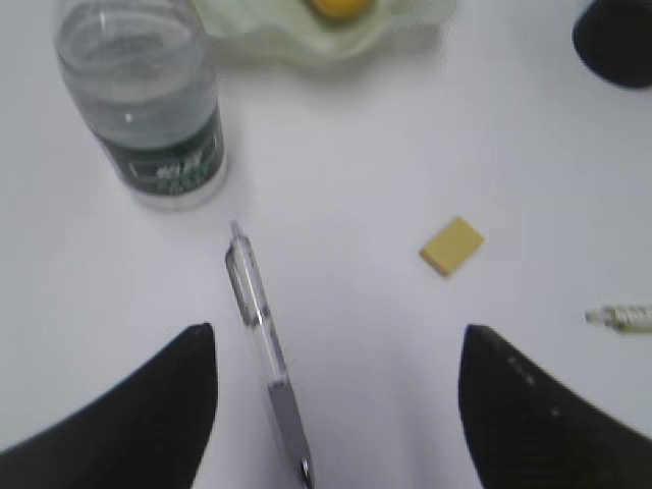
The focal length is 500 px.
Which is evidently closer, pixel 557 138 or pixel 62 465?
pixel 62 465

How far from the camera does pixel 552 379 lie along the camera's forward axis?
90mm

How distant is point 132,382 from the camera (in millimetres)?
90

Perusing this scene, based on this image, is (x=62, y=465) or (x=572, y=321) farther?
(x=572, y=321)

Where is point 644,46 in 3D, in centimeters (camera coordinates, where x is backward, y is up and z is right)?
(-32.6, 11.6, 20.6)

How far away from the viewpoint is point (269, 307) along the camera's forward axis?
10.73 inches

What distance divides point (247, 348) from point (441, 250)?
0.121 metres

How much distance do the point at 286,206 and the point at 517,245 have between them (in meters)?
0.140

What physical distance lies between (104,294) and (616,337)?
11.21 inches

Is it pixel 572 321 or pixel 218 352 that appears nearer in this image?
pixel 218 352

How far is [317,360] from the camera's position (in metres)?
0.266

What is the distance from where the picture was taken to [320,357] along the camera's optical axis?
0.267 metres

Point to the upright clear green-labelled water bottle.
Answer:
(144, 97)

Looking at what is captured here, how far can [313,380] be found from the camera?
262 millimetres

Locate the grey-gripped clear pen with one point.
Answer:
[266, 358]

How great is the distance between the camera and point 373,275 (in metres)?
0.286

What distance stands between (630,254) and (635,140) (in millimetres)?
85

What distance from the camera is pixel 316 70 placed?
1.098 feet

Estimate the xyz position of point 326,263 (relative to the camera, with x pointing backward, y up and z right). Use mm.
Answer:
(-286, -21, 0)
